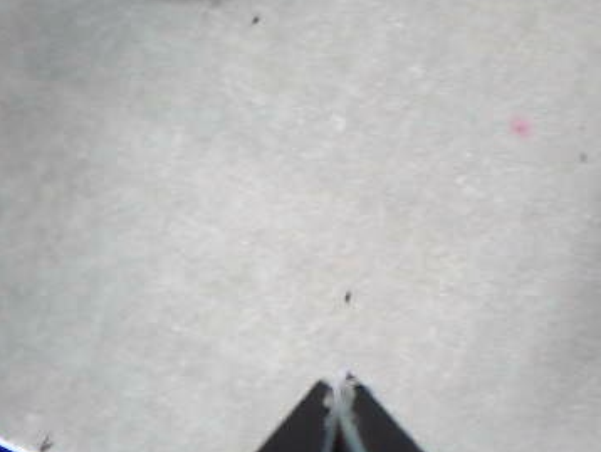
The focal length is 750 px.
Q1. Depth estimate for pixel (x=123, y=370), please. Measure in cm.
A1. 38.4 centimetres

Q2. What distance separates pixel (x=314, y=367) from the camera in cm?
A2. 38.1 centimetres

Q3. Quick one: depth of pixel (x=143, y=232) in cm?
A3. 40.3 centimetres

Q4. Taking depth into account, what's the distance between pixel (x=314, y=367) and pixel (x=576, y=155) in cm?
A4. 18.2 centimetres

Q5. From this vantage point, how far off is pixel (x=230, y=254) in cm?
A5. 39.8 centimetres

Q6. What's the depth to pixel (x=370, y=333) in cm?
A6. 38.5 centimetres

